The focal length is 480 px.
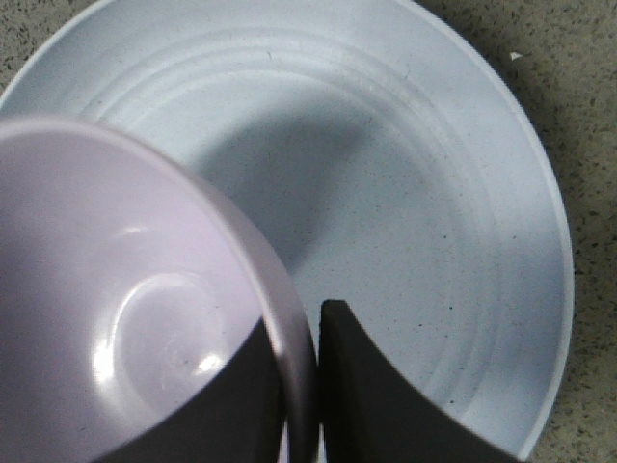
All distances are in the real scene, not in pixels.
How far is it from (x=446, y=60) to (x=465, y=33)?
0.04 m

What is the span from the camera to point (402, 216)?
178 millimetres

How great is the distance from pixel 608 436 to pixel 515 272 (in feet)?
0.25

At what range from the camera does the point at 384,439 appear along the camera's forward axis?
7.5 cm

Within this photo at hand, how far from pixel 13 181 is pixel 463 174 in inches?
5.38

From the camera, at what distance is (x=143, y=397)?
0.495ft

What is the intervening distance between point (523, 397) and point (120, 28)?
18.8 centimetres

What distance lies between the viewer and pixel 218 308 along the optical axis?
0.504 ft

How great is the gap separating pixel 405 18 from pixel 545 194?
0.07 m

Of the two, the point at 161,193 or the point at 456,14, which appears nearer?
the point at 161,193

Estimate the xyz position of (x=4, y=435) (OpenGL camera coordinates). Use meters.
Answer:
(-0.090, -0.061, -0.143)

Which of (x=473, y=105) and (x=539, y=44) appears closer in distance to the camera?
(x=473, y=105)

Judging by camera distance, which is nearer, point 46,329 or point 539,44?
point 46,329

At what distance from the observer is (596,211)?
17.7cm

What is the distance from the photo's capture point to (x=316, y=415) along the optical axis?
9.8cm

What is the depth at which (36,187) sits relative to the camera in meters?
0.13

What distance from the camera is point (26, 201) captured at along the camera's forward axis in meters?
0.13

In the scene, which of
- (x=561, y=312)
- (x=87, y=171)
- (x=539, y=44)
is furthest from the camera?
(x=539, y=44)

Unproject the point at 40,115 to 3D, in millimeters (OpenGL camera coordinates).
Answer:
(-100, 43, -178)

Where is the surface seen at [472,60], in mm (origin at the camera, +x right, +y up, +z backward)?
(54, 55, -156)

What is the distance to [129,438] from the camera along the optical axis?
0.473ft

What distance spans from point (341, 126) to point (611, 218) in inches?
4.12

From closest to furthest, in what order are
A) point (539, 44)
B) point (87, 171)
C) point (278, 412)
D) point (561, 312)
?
point (278, 412)
point (87, 171)
point (561, 312)
point (539, 44)
